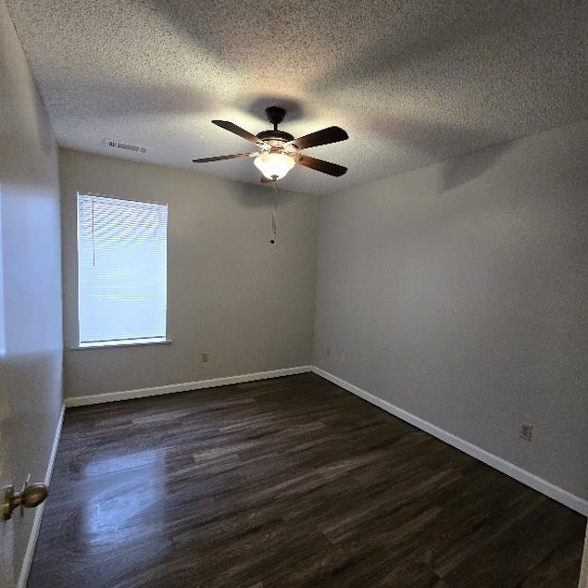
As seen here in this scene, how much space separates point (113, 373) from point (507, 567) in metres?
3.53

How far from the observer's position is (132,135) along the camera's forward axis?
2.67 meters

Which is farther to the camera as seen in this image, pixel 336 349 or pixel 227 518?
pixel 336 349

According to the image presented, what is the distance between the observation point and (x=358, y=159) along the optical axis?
10.0 feet

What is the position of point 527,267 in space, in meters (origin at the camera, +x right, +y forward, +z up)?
(1.70, 2.37, 0.20)

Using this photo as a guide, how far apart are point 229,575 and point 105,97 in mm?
2802

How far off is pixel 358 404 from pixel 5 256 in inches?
131

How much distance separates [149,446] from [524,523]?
8.76 feet

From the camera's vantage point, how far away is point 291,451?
8.73 feet

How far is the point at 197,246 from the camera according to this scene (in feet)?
12.2

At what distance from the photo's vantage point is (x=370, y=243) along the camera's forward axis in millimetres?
3739

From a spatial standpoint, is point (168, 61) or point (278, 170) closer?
point (168, 61)

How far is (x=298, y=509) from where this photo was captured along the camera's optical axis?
202 cm

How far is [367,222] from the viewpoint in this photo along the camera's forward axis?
12.4ft

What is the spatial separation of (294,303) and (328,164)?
2438mm

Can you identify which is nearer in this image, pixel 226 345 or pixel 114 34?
pixel 114 34

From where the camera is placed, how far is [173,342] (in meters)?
3.71

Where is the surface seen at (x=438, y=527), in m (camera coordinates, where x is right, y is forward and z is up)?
(0.86, 1.93, -1.38)

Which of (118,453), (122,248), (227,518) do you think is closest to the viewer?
(227,518)

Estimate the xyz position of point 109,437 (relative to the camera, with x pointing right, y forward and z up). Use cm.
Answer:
(-155, 275, -121)

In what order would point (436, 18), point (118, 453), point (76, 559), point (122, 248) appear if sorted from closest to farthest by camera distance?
point (436, 18)
point (76, 559)
point (118, 453)
point (122, 248)

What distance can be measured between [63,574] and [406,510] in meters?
1.87

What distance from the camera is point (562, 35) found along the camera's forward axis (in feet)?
4.56
